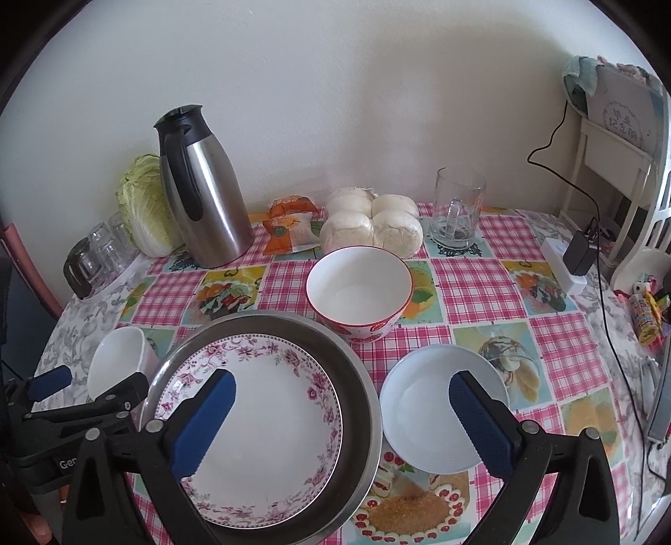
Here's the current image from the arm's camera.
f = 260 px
[request] How far off is point <553, 364> from whoever took this picture? Roughly is fine.
[reply] 23 cm.
[request] how far between point <250, 483> and point <287, 359>
Roughly is fine.
[reply] 12 cm.
[request] Which is farther out, point <287, 359> or point <502, 272>?
[reply] Point <502, 272>.
[request] For the log: distance between point <502, 272> and point <206, 107>? Roughly is fine.
[reply] 62 cm.
[request] Give me the depth of point <250, 483>. Roughly is fine.
[reply] 17 cm.
